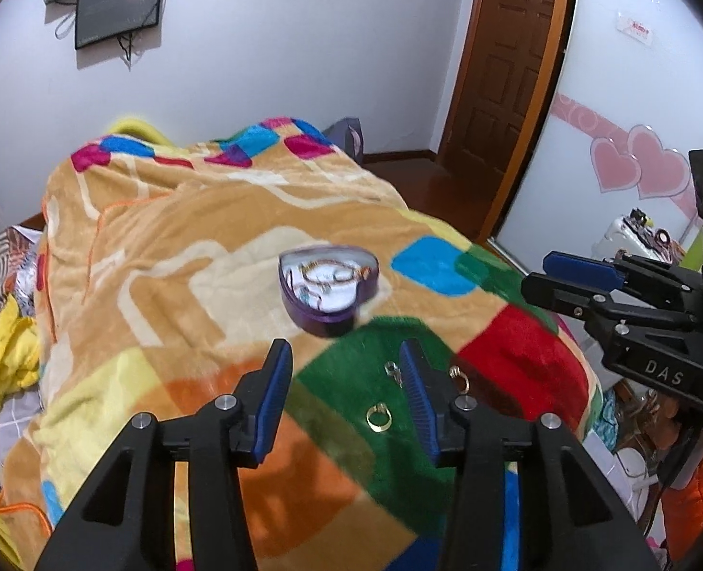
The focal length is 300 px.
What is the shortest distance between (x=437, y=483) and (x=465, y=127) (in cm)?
216.8

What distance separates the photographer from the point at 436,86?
1704mm

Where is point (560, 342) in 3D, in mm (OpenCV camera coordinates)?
(245, 70, 278)

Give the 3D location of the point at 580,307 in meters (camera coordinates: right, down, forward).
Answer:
(0.111, 0.012, 0.111)

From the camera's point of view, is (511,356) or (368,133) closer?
(511,356)

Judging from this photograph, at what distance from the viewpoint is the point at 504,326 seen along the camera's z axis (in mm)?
274

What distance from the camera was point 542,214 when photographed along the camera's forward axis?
101.9 centimetres

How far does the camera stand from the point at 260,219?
1.150ft

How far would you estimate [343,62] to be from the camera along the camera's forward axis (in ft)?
4.20

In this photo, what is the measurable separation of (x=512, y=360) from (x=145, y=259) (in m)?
0.41

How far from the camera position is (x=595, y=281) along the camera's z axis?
13.8 cm

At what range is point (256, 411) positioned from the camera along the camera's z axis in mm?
77

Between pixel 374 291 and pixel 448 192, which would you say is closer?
pixel 374 291

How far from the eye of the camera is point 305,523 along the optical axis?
0.13 m

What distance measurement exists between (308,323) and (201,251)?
16.1 cm

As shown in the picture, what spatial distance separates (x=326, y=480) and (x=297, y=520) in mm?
35

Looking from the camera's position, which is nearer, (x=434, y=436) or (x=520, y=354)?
(x=434, y=436)

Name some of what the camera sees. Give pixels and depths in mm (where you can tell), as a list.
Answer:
- wooden door (504, 84): 1346 mm
- gold ring (379, 417)
- purple heart-shaped jewelry box (330, 290): 269 mm
